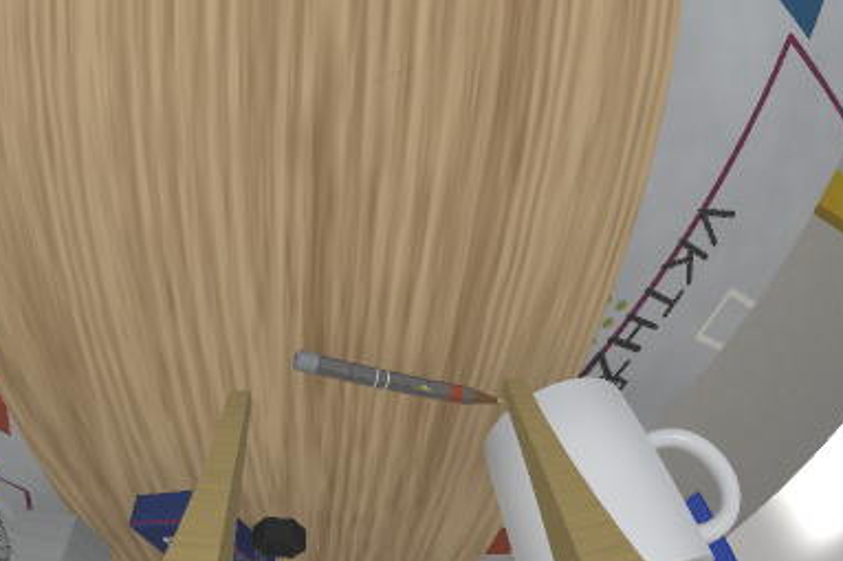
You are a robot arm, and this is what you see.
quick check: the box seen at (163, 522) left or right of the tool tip Left.
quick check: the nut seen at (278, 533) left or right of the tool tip Left.
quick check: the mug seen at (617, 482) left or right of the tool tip Right.
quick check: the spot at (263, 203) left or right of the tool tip Left.
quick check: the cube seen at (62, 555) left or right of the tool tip Left.
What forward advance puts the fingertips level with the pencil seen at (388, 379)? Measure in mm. 25 mm.
